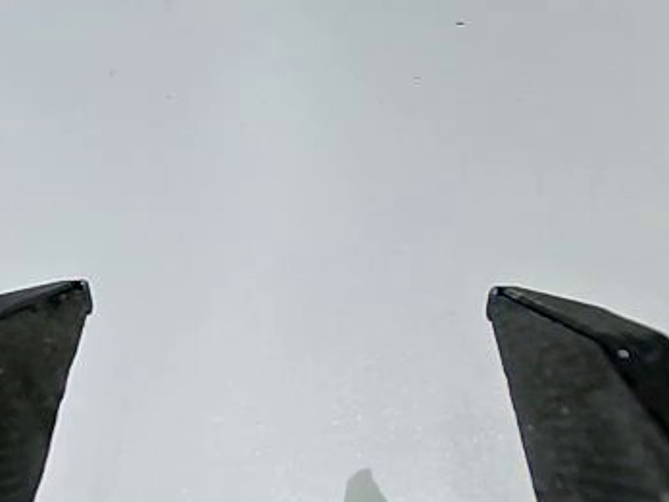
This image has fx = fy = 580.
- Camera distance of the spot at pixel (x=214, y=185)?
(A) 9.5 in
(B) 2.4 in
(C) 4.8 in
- (A)
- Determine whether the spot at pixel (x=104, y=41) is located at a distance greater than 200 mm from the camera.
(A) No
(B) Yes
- (B)
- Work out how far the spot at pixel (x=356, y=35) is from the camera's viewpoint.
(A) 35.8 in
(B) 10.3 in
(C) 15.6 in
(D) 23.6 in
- (B)
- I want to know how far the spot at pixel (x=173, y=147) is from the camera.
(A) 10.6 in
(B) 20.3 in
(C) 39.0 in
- (A)
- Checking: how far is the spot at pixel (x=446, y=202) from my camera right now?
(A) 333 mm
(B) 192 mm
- (B)
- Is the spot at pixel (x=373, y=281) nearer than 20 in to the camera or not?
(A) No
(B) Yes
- (B)
